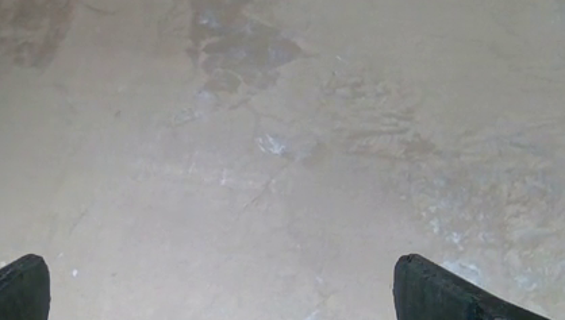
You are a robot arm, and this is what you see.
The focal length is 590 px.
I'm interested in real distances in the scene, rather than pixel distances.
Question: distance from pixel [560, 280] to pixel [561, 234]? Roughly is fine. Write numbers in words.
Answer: Twenty-nine millimetres.

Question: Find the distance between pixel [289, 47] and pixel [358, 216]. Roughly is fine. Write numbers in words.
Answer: One hundred forty-eight millimetres.

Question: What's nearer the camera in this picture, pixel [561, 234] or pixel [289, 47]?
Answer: Pixel [561, 234].

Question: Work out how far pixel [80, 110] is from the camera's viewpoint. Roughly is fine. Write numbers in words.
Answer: Four hundred ninety-six millimetres.

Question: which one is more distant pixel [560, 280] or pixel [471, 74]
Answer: Pixel [471, 74].

